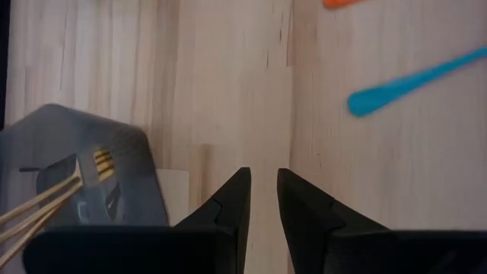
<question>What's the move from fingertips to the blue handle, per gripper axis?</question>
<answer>It's 0.080 m to the right, 0.022 m up and 0.081 m forward.</answer>
